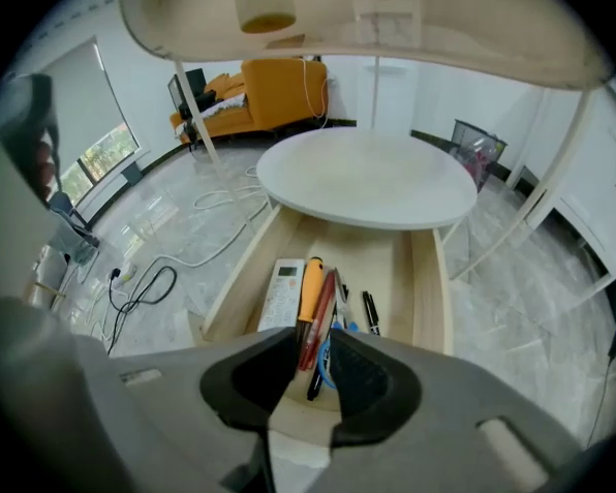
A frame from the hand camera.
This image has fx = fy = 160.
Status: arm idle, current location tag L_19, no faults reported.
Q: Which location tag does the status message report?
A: The status message reports location tag L_19.
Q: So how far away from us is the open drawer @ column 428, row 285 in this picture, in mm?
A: It's roughly 164 mm from the lens.
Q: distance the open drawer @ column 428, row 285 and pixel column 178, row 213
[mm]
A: Close to 920 mm.
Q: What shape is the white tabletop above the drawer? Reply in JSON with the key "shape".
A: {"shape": "round"}
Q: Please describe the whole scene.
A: A gripper is in front of an open wooden drawer holding a few tools and pens, with a round white tabletop above it. Behind it is a bright room with a shiny grey tiled floor, an orange sofa, a window and a mesh bin. Cables lie across the floor on the left.
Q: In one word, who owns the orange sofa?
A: Unknown
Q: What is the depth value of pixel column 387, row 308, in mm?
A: About 198 mm from the camera.
